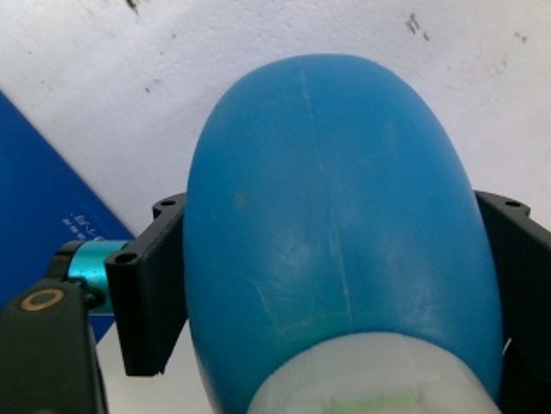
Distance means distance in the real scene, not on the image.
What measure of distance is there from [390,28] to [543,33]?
0.08 meters

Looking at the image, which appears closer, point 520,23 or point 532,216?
point 520,23

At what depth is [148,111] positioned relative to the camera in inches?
8.17

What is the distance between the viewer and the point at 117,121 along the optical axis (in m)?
0.21

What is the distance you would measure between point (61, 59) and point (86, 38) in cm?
1.8

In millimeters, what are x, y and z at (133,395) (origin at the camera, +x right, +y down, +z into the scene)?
(-97, 130, 264)

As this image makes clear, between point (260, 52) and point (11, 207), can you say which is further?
point (260, 52)

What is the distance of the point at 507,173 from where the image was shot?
21.0 cm

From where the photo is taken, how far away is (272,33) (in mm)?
193

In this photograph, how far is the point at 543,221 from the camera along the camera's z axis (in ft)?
0.71

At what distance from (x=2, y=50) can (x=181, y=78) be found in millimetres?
91

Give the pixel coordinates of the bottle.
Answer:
(333,214)

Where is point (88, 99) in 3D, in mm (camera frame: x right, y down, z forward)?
(-100, -58, 207)

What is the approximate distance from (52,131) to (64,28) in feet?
0.18

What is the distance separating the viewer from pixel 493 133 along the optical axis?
0.20 meters

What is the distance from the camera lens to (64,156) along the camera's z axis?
0.22m

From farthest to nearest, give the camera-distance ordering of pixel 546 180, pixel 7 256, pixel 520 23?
pixel 546 180 → pixel 520 23 → pixel 7 256

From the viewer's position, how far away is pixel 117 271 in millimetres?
74
